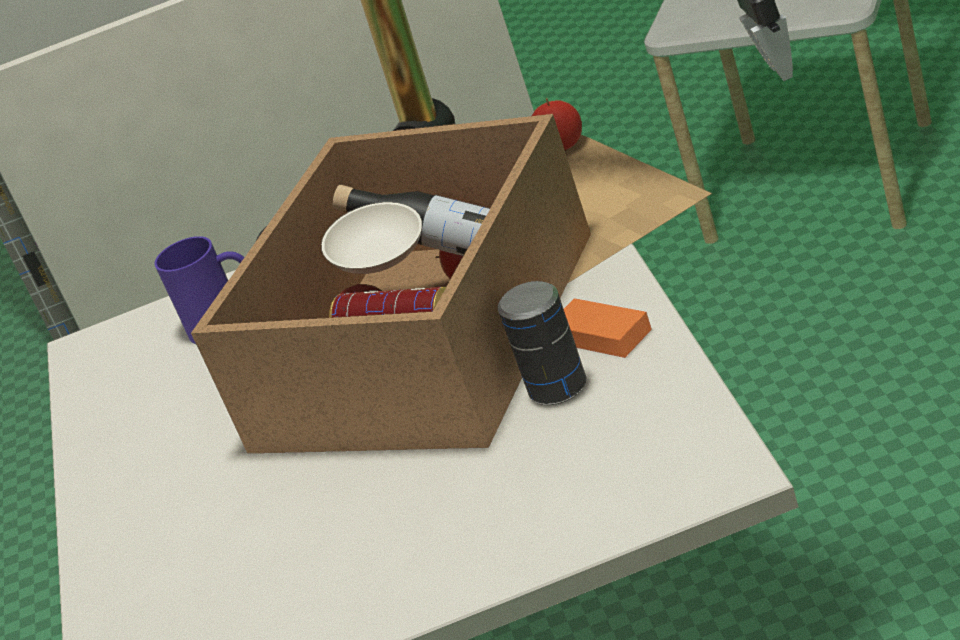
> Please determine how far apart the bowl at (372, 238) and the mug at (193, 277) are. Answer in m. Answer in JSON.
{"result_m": 0.26}
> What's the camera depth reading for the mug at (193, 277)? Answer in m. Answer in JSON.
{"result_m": 2.27}
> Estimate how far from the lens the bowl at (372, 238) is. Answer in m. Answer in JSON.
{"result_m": 2.15}
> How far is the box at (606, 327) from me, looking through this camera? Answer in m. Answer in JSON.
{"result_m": 2.05}
